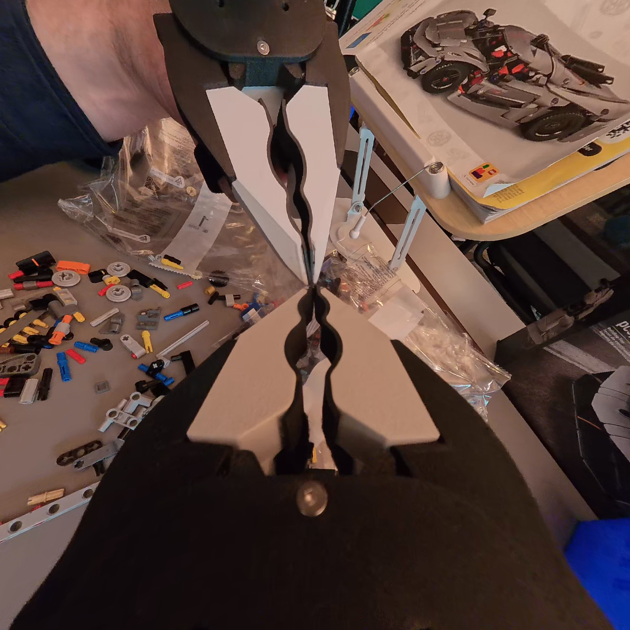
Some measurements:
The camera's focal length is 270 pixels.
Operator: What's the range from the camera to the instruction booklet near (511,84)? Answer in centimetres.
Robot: approximately 22.8 centimetres
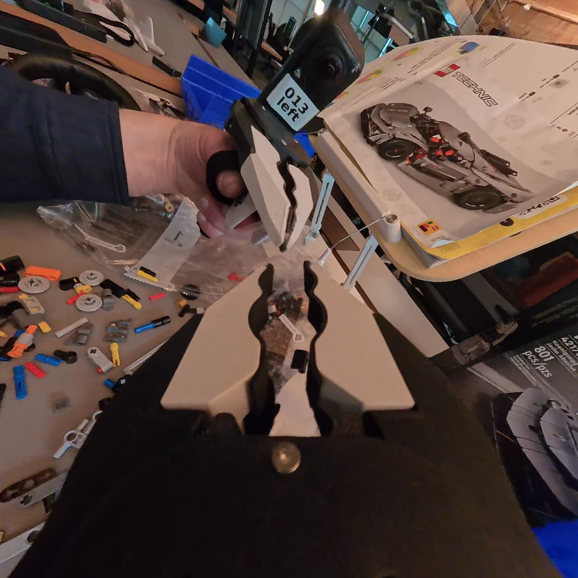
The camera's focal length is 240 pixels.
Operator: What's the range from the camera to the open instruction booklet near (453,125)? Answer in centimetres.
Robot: approximately 28.6 centimetres
